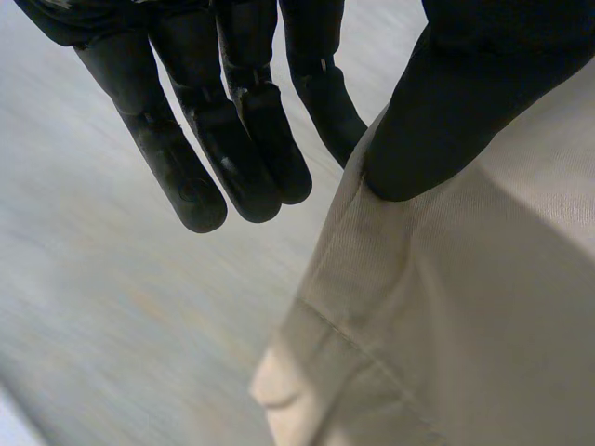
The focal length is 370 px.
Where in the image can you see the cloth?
(465, 325)

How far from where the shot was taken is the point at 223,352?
51.8cm

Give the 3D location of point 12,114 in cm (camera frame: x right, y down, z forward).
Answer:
(-47.6, -18.6, 60.2)

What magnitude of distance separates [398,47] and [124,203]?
0.53 meters

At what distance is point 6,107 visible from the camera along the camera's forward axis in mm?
605

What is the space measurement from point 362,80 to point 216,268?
395mm

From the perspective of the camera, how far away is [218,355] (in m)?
0.52

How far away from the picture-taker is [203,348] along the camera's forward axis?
0.52 metres

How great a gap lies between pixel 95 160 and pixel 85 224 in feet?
0.35

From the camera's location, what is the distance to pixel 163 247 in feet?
1.81

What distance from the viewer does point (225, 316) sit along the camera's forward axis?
53.0cm

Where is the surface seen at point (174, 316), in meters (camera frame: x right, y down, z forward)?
(-0.181, 0.132, 0.530)

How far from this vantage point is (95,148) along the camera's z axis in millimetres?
589

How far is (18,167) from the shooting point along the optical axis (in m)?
0.58

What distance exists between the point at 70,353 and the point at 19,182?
0.931ft
